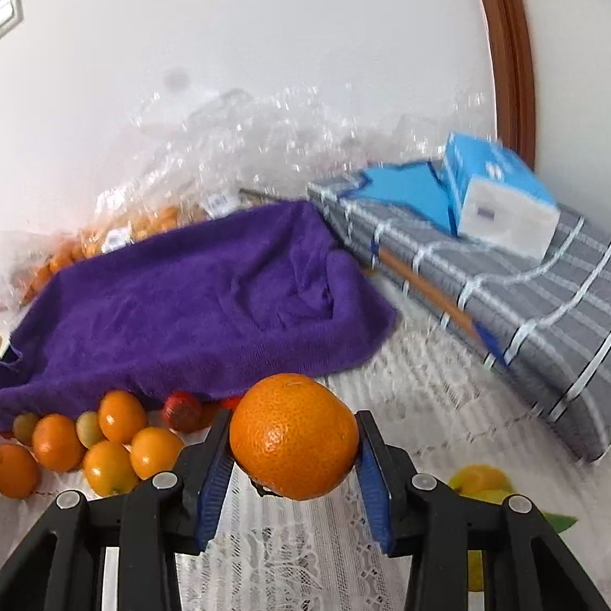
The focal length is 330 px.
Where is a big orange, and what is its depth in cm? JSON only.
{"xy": [56, 445], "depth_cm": 16.2}
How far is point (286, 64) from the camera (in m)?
0.355
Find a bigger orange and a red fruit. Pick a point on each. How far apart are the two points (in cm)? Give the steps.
Bigger orange: pixel (295, 438), depth ≈ 8.8 cm
Red fruit: pixel (181, 411), depth ≈ 17.8 cm
Difference in the image plane ≈ 6.6 cm
Depth difference = 17.8 - 8.8 = 9.0 cm
Distance = √(difference in the image plane² + depth difference²) = √(6.6² + 9.0²) = 11.2 cm
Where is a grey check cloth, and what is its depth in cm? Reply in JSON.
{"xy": [578, 324], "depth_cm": 15.9}
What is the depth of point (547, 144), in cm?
35.4
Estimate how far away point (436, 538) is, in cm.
5.4
